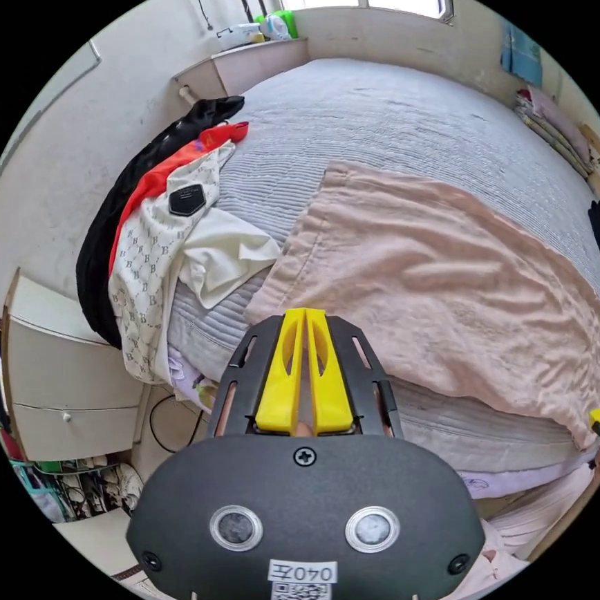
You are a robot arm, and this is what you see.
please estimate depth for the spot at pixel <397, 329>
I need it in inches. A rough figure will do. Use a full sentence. From the look of it, the spot at pixel <397, 329> is 9 inches from the camera.
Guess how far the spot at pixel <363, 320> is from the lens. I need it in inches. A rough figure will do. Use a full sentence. The depth at the spot at pixel <363, 320> is 9 inches.
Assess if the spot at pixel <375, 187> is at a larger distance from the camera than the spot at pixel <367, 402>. yes
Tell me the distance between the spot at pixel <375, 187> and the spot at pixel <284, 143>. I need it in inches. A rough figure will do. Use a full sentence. The distance separating the spot at pixel <375, 187> and the spot at pixel <284, 143> is roughly 12 inches.
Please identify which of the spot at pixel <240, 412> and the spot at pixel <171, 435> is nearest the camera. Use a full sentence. Of the spot at pixel <240, 412> and the spot at pixel <171, 435>, the one in front from the camera's view is the spot at pixel <240, 412>.
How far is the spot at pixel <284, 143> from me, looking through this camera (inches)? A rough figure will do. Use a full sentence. Measured from the camera, the spot at pixel <284, 143> is 16 inches away.
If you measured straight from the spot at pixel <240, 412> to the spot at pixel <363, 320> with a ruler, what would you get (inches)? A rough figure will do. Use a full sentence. The real-world distance between the spot at pixel <240, 412> and the spot at pixel <363, 320> is approximately 8 inches.
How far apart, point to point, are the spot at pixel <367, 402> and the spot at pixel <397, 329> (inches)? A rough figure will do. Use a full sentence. The vector from the spot at pixel <367, 402> to the spot at pixel <397, 329> has a length of 7 inches.
